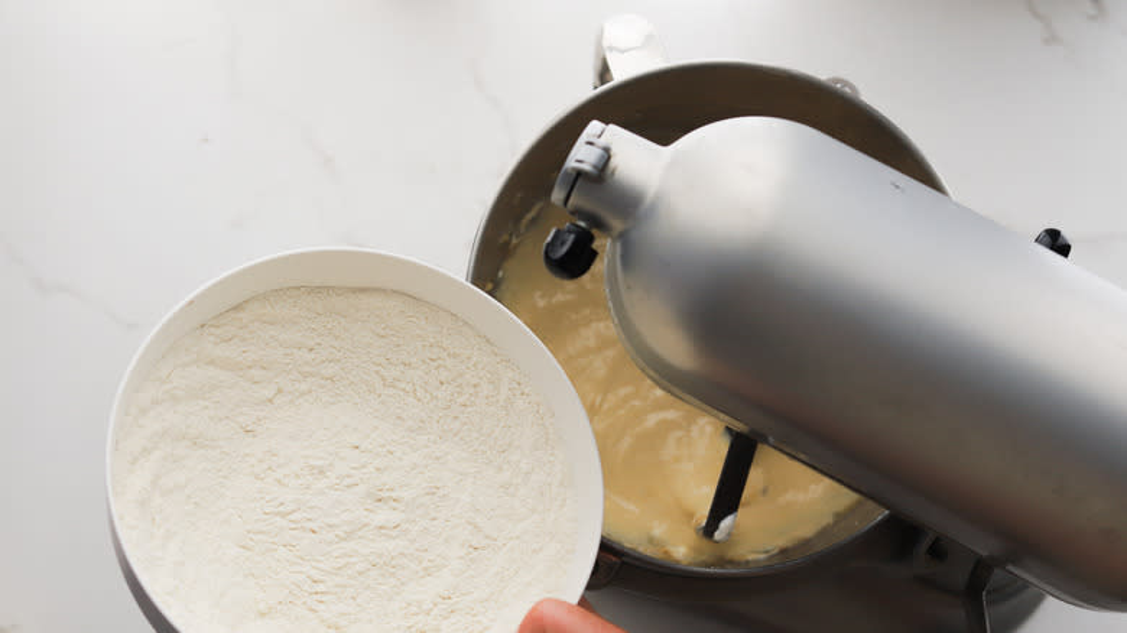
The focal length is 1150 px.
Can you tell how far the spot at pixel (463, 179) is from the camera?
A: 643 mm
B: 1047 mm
A: 643 mm
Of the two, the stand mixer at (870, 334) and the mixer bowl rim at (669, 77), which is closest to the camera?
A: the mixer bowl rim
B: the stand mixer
B: the stand mixer
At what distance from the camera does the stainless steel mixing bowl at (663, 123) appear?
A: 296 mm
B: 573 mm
B: 573 mm
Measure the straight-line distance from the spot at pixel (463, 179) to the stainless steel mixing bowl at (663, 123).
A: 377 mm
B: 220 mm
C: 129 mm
C: 129 mm
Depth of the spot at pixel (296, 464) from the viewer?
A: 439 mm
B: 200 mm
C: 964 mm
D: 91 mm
A: 439 mm
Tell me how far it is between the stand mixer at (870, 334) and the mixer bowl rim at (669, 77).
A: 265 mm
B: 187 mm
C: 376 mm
B: 187 mm
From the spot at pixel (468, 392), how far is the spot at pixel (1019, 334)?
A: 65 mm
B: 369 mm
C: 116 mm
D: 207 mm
D: 207 mm
